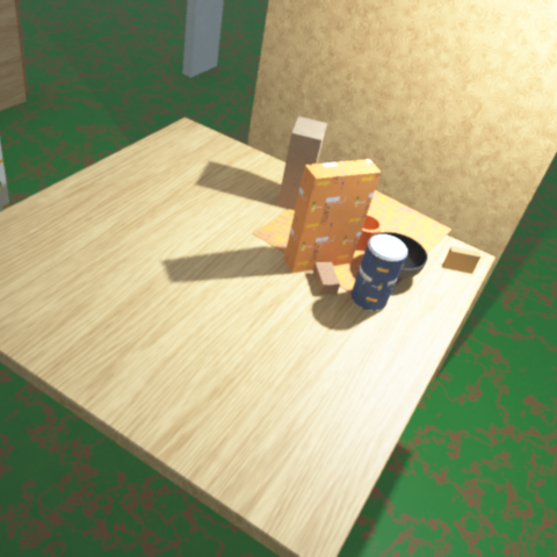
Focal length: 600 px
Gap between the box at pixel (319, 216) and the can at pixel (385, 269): 2.5 inches
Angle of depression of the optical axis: 40°
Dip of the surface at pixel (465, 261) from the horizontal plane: 90°
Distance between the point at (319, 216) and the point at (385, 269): 5.6 inches
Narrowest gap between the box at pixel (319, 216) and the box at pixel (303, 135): 5.0 inches
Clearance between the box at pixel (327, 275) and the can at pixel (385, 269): 0.9 inches
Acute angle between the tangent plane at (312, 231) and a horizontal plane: 90°
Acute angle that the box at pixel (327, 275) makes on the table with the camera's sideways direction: 79°
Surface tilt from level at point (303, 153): 90°
